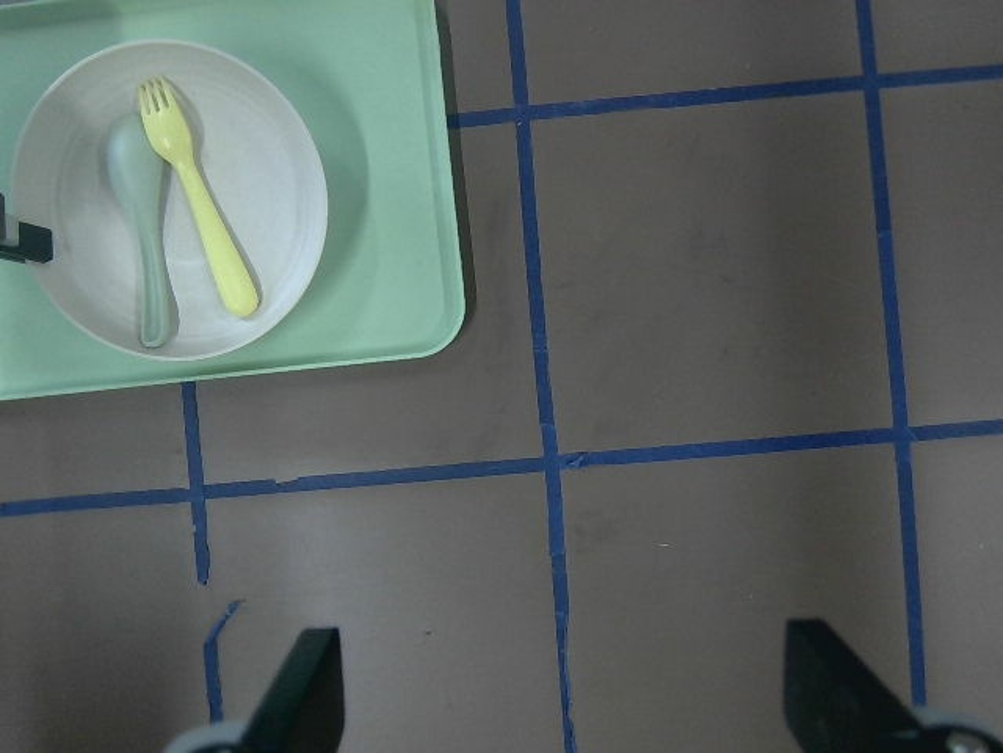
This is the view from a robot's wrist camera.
30 centimetres of clearance, enough for the plate?
A) Yes
B) No
A

i need the depth for the fork
A) 48.0 centimetres
B) 25.2 centimetres
C) 13.2 centimetres
A

Estimate the distance that separates the fork at pixel (165, 124) and the tray at pixel (353, 63).
A) 26.3 centimetres
B) 6.5 centimetres
C) 53.0 centimetres
D) 13.0 centimetres
D

